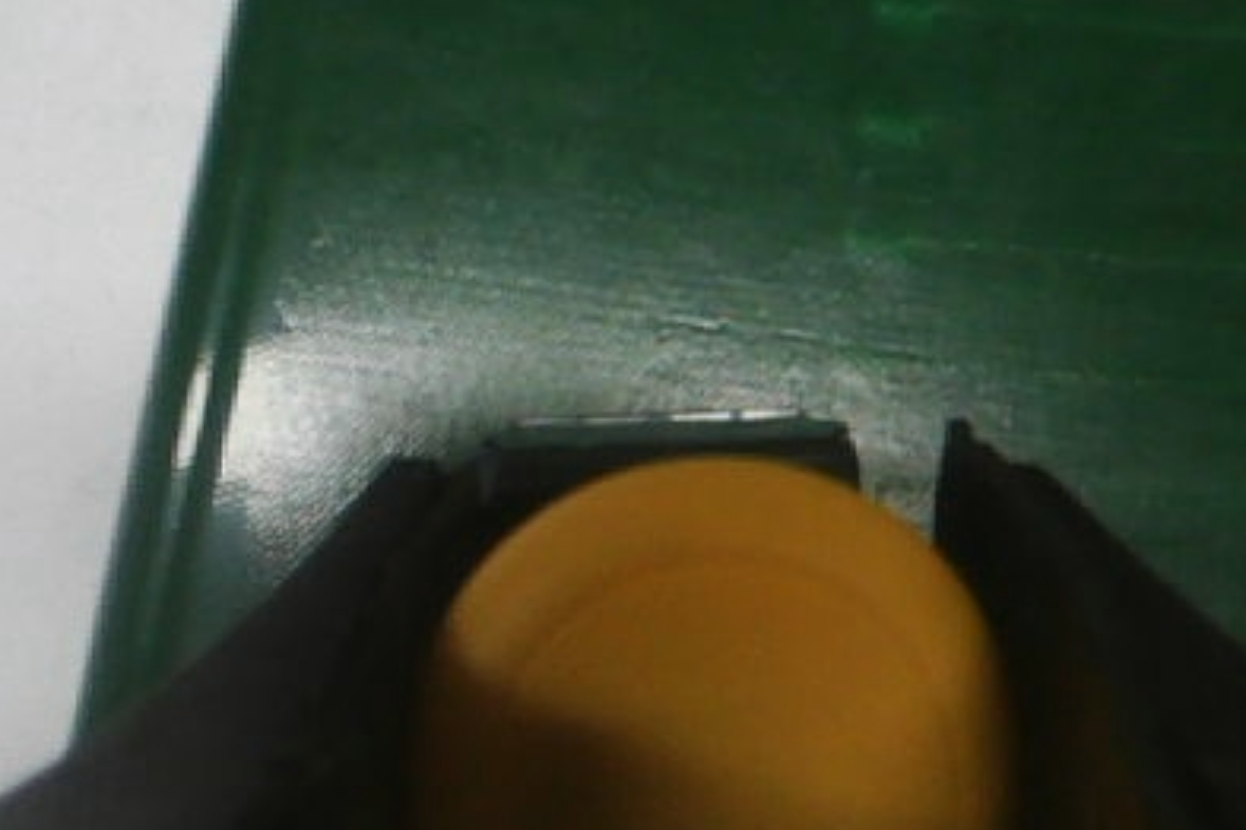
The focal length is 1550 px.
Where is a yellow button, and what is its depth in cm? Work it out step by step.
Location: (714, 799)
Edge pixels: (420, 749), (1009, 749)
Apparent span = 1009 − 420 = 589 px
Actual span ≈ 3.9 cm
Depth = focal length × actual span ÷ apparent span = 1550 × 3.9 ÷ 589 = 10.3 cm
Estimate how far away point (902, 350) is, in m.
0.185
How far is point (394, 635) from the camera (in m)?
0.100
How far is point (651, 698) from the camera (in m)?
0.098
